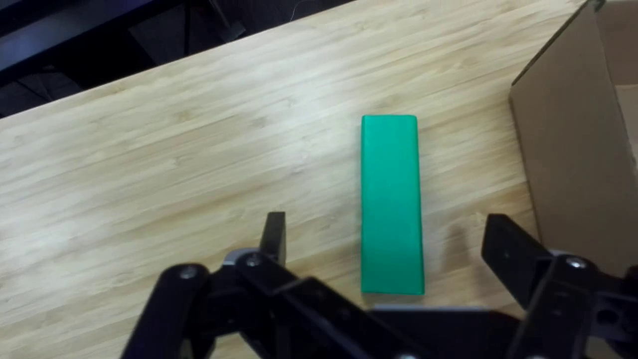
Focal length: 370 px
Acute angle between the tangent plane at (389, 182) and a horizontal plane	2 degrees
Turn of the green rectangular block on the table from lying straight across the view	88 degrees
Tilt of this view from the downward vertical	14 degrees
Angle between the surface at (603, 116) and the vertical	3 degrees
